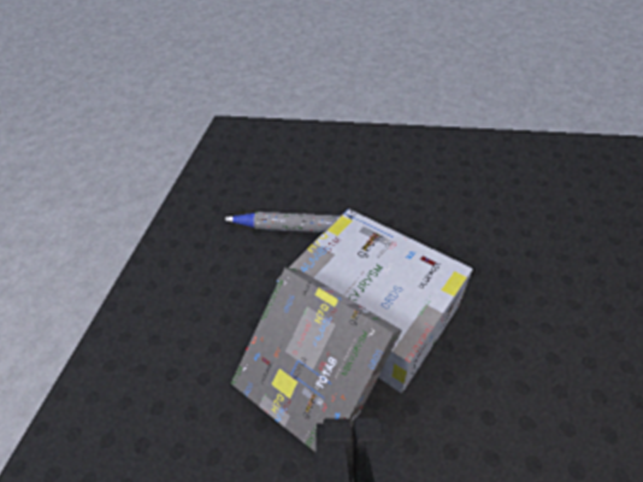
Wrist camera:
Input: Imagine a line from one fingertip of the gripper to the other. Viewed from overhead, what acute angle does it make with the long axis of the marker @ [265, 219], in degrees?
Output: 7
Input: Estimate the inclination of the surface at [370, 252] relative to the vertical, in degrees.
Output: 90
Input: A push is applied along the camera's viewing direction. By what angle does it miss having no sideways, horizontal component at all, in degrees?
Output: 42
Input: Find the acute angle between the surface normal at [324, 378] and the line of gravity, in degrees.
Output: 41
